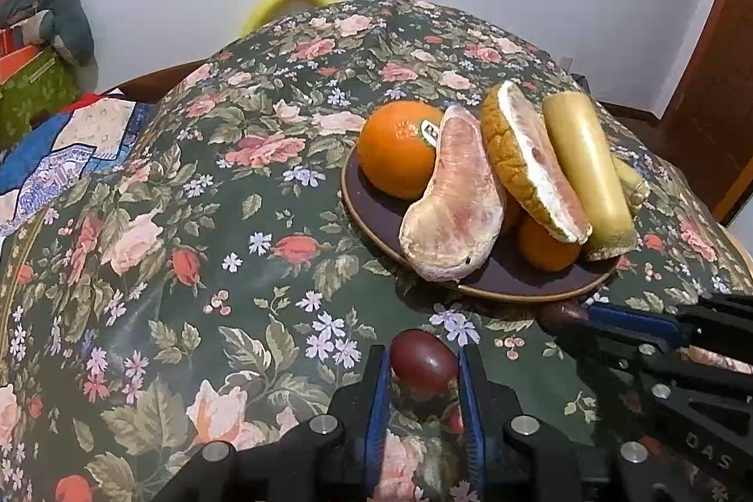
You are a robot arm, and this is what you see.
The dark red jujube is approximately 1.0 inches in width.
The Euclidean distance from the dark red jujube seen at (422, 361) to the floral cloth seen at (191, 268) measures 5.1 inches.
